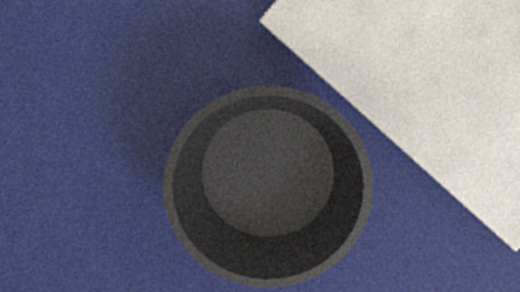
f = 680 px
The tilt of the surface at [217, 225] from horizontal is 67 deg.
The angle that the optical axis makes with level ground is 78 deg.
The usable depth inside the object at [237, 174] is 2.5 cm.
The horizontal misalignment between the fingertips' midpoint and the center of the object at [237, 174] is 0.7 cm.
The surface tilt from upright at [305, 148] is 90 deg.
